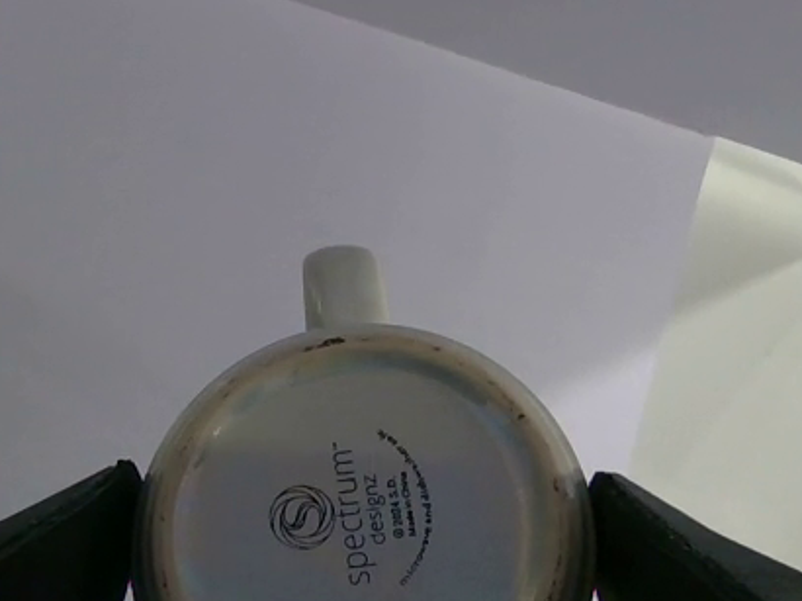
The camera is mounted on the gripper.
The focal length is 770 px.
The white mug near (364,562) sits 25 millimetres from the gripper's fingertips.
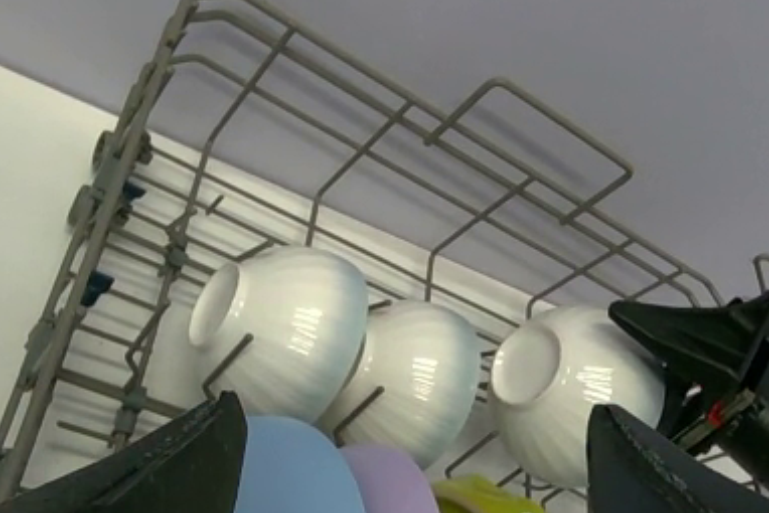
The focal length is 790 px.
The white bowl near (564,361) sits 336 millimetres from the gripper's fingertips.
